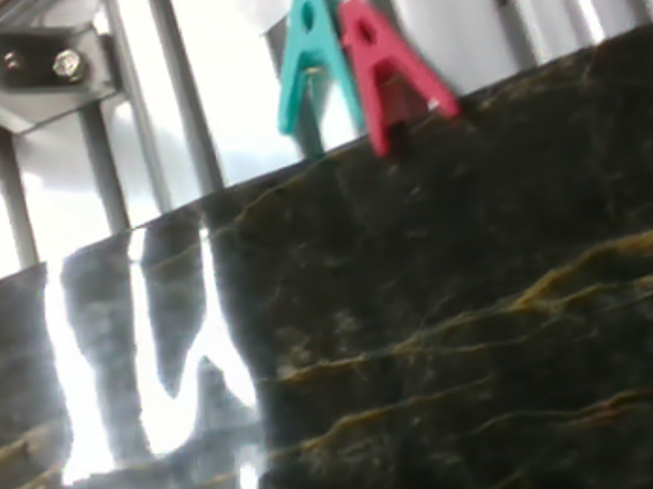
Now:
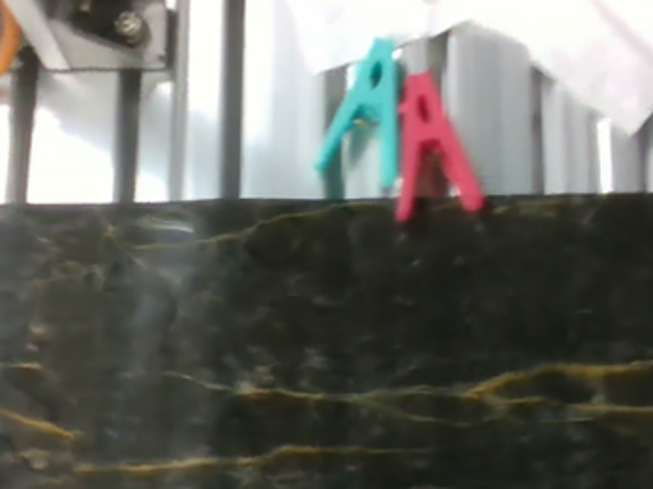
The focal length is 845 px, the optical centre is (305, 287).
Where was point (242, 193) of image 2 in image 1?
[226, 183]
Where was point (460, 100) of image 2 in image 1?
[409, 6]
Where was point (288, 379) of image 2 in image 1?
[325, 350]
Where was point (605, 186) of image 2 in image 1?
[597, 35]
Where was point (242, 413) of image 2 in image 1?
[292, 397]
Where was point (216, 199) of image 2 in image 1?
[200, 198]
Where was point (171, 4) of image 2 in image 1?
[103, 28]
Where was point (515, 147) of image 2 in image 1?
[485, 28]
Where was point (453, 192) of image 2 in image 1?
[431, 103]
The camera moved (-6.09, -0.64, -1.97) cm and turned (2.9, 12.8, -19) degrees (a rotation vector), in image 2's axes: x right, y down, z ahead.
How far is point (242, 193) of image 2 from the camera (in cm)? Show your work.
In image 1: (226, 183)
Lens distortion: small
Corrected for the turn = (226, 183) rotated by (-2.9, -12.8, 19) degrees = (66, 169)
Shift in x = 66 - 242 = -176 px
Pixels from centre = 66 - 305 = -239 px
Depth = (focal length · move right - pixels from centre · move ahead) / shift = (845 · (-6.09) - (-239) · (-1.97)) / (-176) = (-5146.05 - 470.83) / (-176) = -5616.88 / (-176) = 31.9 cm
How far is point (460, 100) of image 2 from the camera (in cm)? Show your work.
In image 1: (409, 6)
Lens distortion: small
Corrected for the turn = (409, 6) rotated by (-2.9, -12.8, 19) degrees = (299, 73)
Shift in x = 299 - 460 = -161 px
Pixels from centre = 299 - 305 = -6 px
Depth = (focal length · move right - pixels from centre · move ahead) / shift = (845 · (-6.09) - (-6) · (-1.97)) / (-161) = (-5146.05 - 11.82) / (-161) = -5157.87 / (-161) = 32.0 cm
